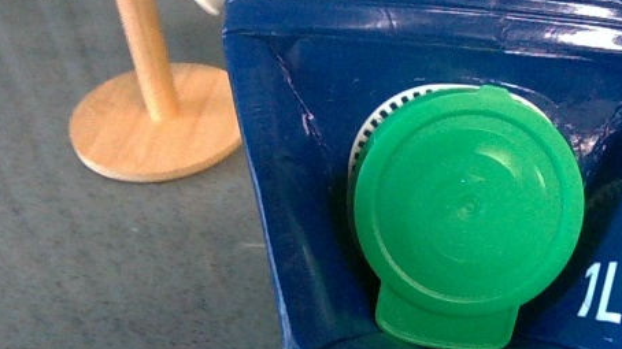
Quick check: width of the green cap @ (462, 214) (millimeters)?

It measures about 29 mm.

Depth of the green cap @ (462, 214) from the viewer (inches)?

Roughly 2.8 in.

